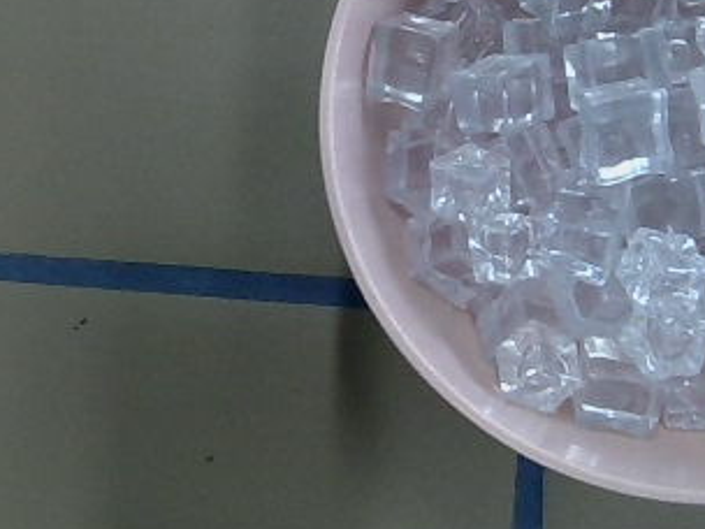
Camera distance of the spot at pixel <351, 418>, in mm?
about 373 mm
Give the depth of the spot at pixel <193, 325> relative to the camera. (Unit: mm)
about 379 mm
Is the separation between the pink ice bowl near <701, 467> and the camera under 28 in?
yes
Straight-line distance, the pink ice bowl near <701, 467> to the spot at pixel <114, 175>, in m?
about 0.221 m
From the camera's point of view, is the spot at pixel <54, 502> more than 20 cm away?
yes
